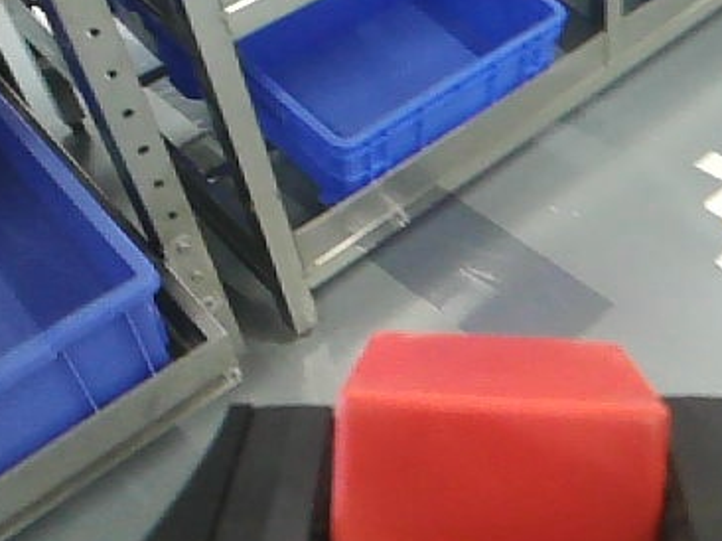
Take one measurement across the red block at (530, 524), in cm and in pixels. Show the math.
Real span ≈ 3.3 cm
Edge pixels: (332, 520), (657, 527)
Apparent span = √((657 - 332)² + (527 - 520)²) = 325 px
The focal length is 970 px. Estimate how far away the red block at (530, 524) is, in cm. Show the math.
Depth = focal length × real span / apparent span = 970 × 3.3 / 325 = 9.8 cm
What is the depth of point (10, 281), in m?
1.214
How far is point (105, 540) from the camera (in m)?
1.215
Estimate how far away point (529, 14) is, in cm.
153.0
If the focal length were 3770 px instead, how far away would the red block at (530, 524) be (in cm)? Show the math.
Depth = focal length × real span / apparent span = 3770 × 3.3 / 325 = 38.3 cm
